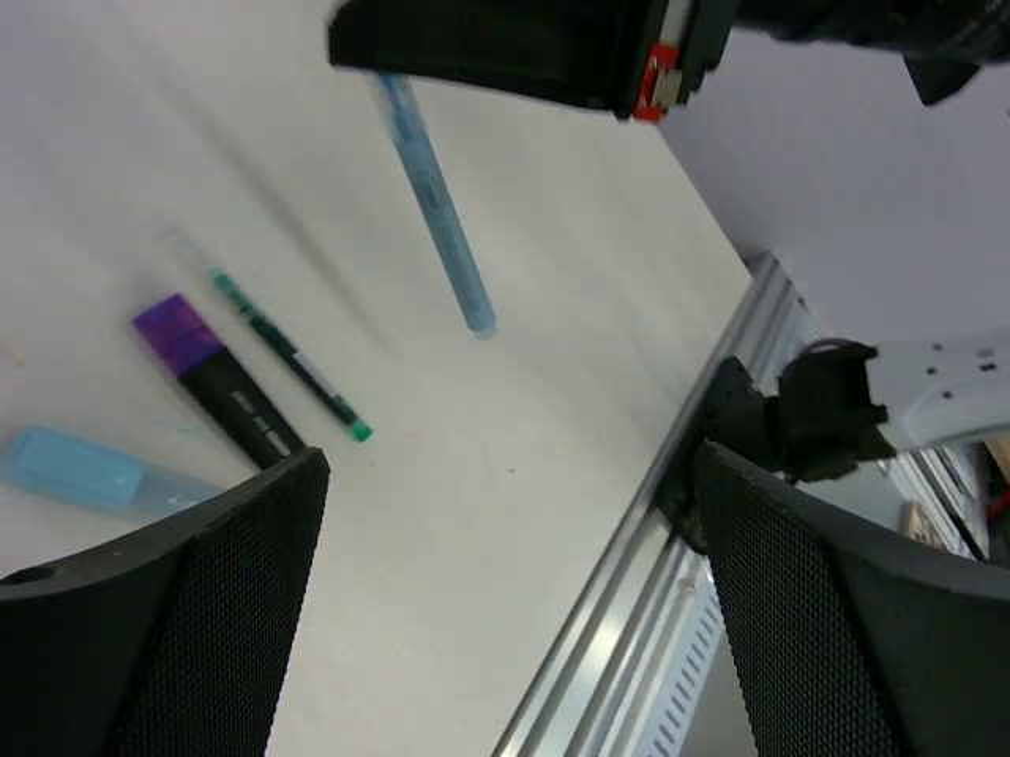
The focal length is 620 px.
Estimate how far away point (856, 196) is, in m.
0.65
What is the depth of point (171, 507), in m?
0.26
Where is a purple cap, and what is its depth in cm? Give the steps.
Location: (169, 327)
Endpoints: (155, 307), (200, 362)
Span in pixels = √((200 − 155)² + (362 − 307)²) = 71 px
Real span ≈ 3.2 cm
Depth = focal length × real span / span in pixels = 620 × 3.2 / 71 = 27.9 cm
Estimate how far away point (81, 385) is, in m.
0.27
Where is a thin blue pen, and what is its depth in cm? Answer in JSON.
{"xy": [398, 101], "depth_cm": 18.5}
